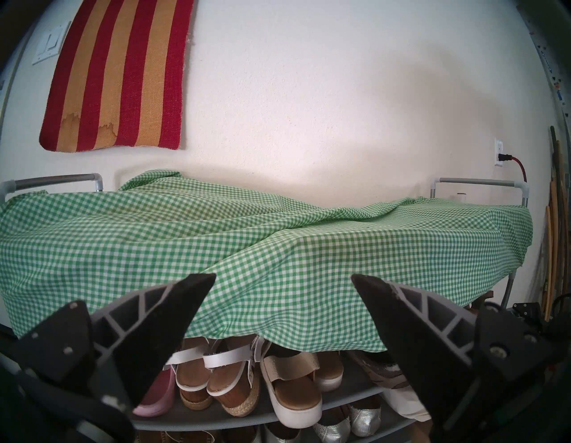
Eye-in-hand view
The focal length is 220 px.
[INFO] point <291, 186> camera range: 53.8 centimeters.
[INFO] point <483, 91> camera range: 65.4 centimeters.
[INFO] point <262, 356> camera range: 31.1 centimeters.
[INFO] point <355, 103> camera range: 54.5 centimeters.
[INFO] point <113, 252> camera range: 16.0 centimeters.
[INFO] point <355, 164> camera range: 57.0 centimeters.
